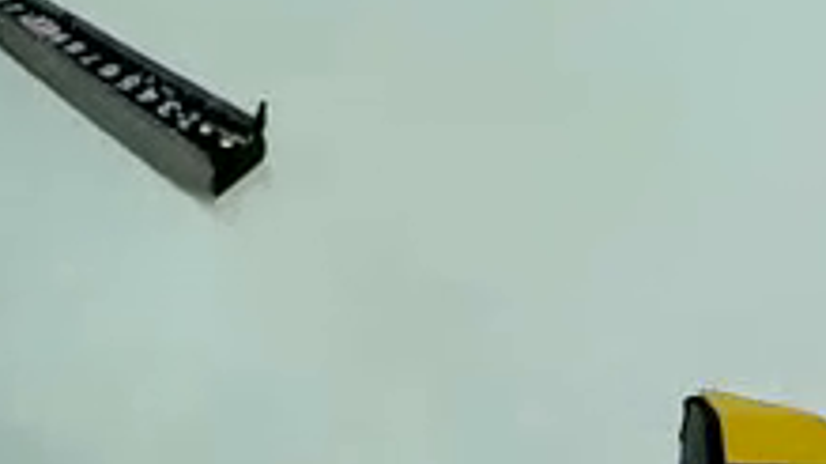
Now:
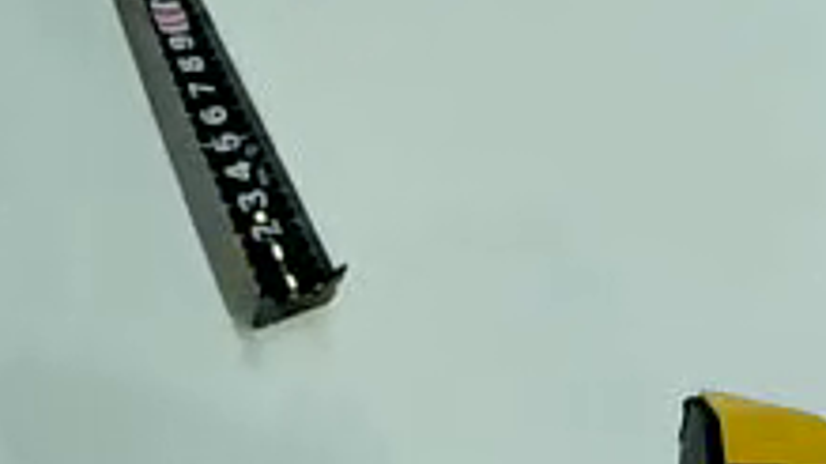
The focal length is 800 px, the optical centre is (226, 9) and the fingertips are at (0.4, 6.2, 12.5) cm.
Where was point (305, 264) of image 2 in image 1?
[231, 128]
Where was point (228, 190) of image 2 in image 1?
[148, 108]
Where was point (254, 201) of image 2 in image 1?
[170, 108]
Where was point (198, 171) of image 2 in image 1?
[117, 110]
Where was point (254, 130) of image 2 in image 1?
[145, 66]
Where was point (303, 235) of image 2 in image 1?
[218, 110]
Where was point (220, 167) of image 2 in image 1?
[134, 98]
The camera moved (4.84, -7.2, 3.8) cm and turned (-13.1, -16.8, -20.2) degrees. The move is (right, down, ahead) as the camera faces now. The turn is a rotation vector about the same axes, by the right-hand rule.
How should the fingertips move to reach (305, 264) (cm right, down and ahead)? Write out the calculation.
In image 1: (231, 128)
Lens distortion: small
Corrected for the turn = (231, 128) rotated by (13.1, 16.8, 20.2) degrees = (457, -16)
Parallax in y = -16 - 264 = -280 px
Pixels from centre = -16 - 9 = -25 px
Depth = (focal length * move down - pixels from centre * move ahead) / parallax = (800 * (-7.2) - (-25) * 3.8) / (-280) = (-5760 - (-95)) / (-280) = -5665 / (-280) = 20.2 cm
Right of the camera: about 2.1 cm
Down from the camera: about 6.7 cm
From the fingertips = (right, down, depth) - fingertips = (2.1, 6.7, 20.2) - (0.4, 6.2, 12.5) = (1.7, 0.5, 7.7) cm
If I closed now, would that point be between the fingertips? no
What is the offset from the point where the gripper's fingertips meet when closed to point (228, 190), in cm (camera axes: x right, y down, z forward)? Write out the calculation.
In image 1: (148, 108)
Lens distortion: small
Corrected for the turn = (148, 108) rotated by (13.1, 16.8, 20.2) degrees = (384, -65)
Parallax in y = -65 - 190 = -255 px
Pixels from centre = -65 - 9 = -74 px
Depth = (focal length * move down - pixels from centre * move ahead) / parallax = (800 * (-7.2) - (-74) * 3.8) / (-255) = (-5760 - (-281.2)) / (-255) = -5478.8 / (-255) = 21.5 cm
Right of the camera = (x - centre x) * depth / focal length = (228 - 226) * 21.5 / 800 = 0.1 cm
Down from the camera = (y - centre y) * depth / focal length = (190 - 9) * 21.5 / 800 = 4.9 cm
From the fingertips = (right, down, depth) - fingertips = (0.1, 4.9, 21.5) - (0.4, 6.2, 12.5) = (-0.3, -1.3, 9.0) cm
If I closed now, would that point be between the fingertips? no
